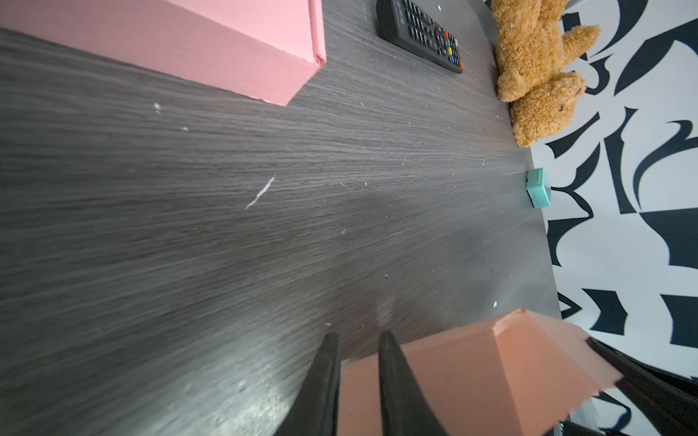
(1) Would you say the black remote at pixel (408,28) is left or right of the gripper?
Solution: right
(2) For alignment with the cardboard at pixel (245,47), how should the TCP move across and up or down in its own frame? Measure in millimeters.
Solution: left: 47 mm, then up: 98 mm
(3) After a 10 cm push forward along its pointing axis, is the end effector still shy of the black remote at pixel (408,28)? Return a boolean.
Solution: true
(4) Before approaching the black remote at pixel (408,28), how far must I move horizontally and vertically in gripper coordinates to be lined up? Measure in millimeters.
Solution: right: 50 mm, then up: 126 mm
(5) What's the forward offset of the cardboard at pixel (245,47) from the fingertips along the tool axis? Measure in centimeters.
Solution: 6.3 cm
